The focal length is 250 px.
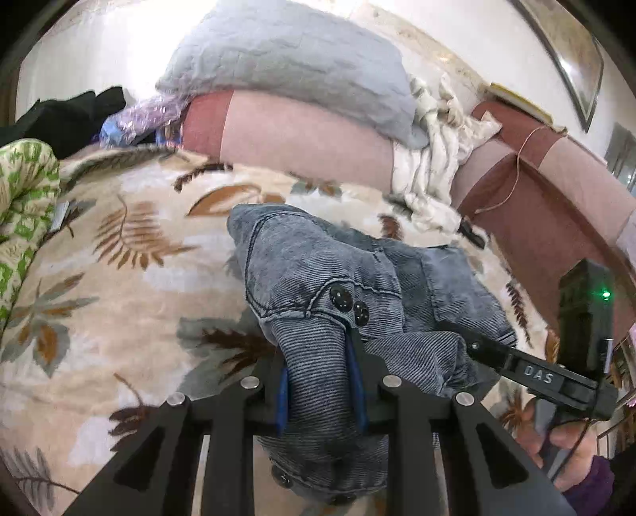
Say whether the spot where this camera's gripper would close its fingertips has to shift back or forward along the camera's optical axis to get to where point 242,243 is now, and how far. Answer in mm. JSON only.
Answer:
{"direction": "forward", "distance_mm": 40}

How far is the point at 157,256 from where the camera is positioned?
25.1cm

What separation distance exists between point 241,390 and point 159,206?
356 mm

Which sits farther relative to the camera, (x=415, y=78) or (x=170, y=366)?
(x=415, y=78)

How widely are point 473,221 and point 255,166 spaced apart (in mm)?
796

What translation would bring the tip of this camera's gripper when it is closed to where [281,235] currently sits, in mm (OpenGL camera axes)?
(-22, 58, -18)

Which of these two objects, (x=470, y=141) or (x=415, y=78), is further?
(x=470, y=141)

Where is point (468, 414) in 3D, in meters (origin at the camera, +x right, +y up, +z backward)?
(0.047, -0.043, -0.055)

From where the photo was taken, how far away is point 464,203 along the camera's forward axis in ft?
2.379

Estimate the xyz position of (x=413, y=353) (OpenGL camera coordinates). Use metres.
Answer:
(0.051, -0.042, -0.116)

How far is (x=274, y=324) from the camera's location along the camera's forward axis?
0.365 ft

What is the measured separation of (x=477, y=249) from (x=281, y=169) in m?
0.561

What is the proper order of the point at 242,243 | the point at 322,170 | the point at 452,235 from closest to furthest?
the point at 242,243 < the point at 322,170 < the point at 452,235

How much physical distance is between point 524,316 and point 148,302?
733 mm

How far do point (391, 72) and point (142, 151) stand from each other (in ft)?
1.921

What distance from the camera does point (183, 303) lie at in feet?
0.736

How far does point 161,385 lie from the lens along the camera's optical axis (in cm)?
16.0

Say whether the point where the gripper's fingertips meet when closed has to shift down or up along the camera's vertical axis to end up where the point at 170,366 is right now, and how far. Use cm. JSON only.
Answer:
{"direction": "down", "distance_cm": 4.7}

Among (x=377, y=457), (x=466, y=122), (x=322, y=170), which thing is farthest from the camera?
(x=466, y=122)

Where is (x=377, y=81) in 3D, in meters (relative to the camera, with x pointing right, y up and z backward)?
(0.136, 0.434, -0.413)

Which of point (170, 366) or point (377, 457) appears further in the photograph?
point (170, 366)

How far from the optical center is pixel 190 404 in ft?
0.218

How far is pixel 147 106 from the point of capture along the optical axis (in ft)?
1.129

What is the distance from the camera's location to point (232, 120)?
1.350ft

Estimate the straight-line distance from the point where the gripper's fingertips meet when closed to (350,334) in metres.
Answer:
0.028

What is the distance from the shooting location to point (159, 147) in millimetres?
346

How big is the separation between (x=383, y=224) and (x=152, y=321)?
0.448m
